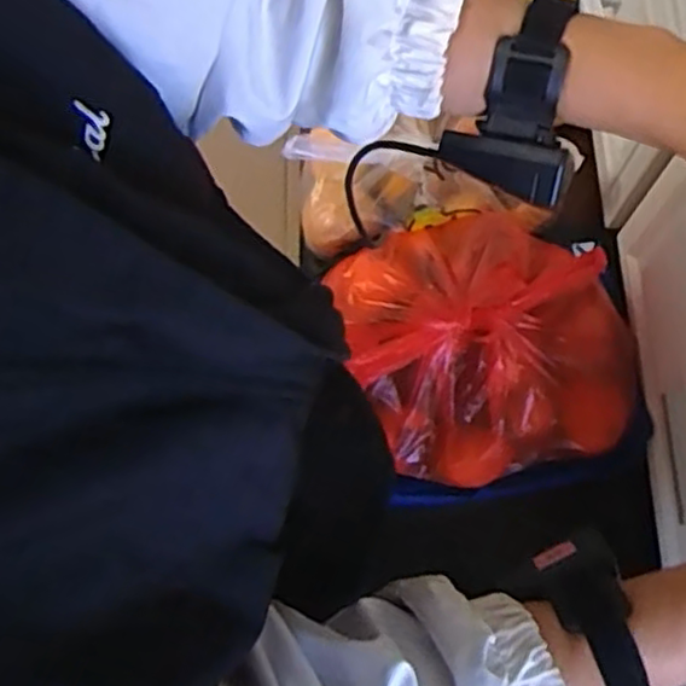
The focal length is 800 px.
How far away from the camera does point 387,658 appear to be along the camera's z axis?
35.3 centimetres

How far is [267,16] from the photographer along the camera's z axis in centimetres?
38.4

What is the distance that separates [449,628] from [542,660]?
4.7 cm

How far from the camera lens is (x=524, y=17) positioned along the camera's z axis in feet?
1.28

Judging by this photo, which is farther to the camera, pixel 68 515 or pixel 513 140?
pixel 513 140

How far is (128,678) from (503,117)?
1.033 ft

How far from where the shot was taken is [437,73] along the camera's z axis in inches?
15.61

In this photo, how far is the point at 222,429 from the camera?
11.44 inches

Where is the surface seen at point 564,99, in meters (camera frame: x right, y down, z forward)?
(0.111, -0.121, 0.396)

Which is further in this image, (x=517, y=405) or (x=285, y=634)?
(x=517, y=405)

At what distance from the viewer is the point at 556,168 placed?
41.3 centimetres

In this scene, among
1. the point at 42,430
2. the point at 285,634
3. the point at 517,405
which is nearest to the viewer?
the point at 42,430

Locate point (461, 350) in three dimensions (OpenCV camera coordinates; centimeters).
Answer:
(9.9, 0.7, 66.8)

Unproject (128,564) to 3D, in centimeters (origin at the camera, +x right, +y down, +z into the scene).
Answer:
(-7.2, 7.5, 27.3)

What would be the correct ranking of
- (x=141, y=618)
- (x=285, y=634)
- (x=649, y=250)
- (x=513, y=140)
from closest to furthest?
(x=141, y=618), (x=285, y=634), (x=513, y=140), (x=649, y=250)

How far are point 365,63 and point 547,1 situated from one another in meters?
0.10

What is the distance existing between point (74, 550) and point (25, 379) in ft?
0.21

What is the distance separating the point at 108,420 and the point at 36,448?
0.03m

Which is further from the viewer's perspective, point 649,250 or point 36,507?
point 649,250

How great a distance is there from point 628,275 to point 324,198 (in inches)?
11.68

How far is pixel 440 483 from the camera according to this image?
718 millimetres

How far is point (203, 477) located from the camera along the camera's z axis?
293mm

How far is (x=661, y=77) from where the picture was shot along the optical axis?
0.38m
